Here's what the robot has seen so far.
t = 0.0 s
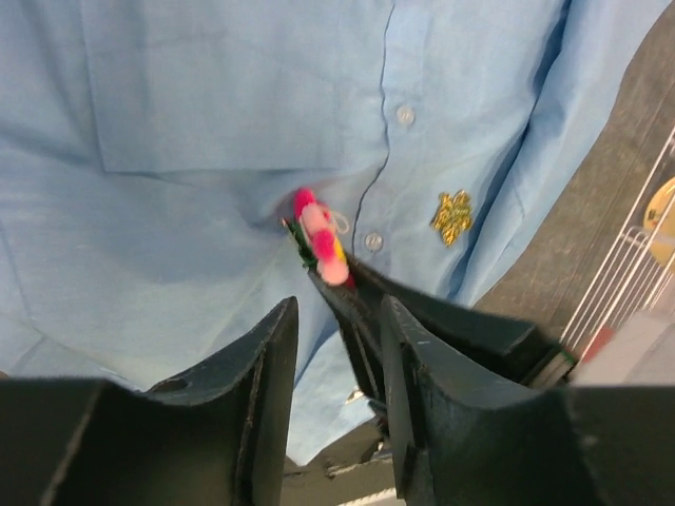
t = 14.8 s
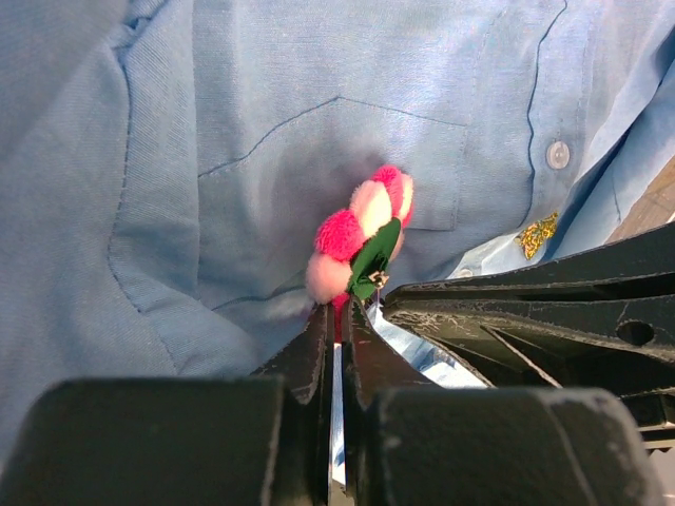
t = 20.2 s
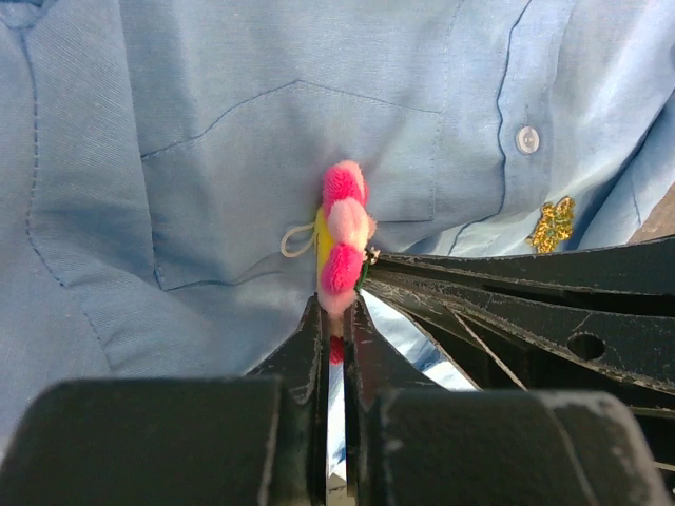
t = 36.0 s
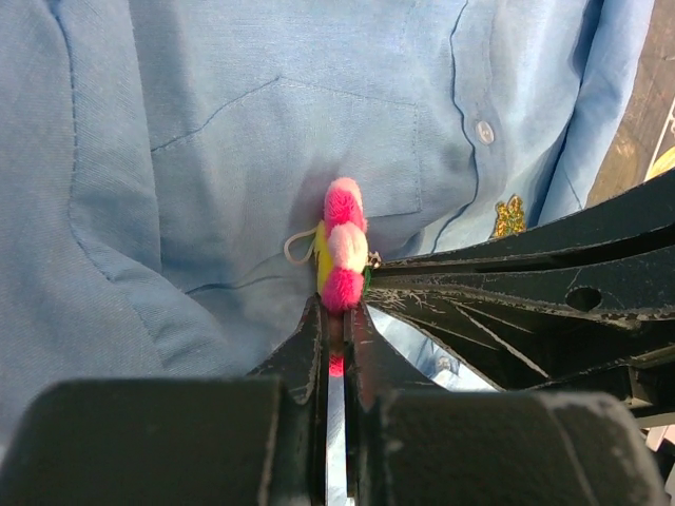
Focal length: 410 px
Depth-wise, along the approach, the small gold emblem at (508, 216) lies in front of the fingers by 110 mm.
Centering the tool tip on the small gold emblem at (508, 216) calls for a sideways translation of 111 mm to the right.
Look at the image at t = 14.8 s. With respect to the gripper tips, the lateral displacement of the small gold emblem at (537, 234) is 128 mm to the right.
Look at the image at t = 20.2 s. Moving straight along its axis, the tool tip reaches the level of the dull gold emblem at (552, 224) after 92 mm.
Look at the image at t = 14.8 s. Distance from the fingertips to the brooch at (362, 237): 26 mm.
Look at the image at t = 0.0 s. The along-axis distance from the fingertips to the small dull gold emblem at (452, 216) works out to 142 mm.
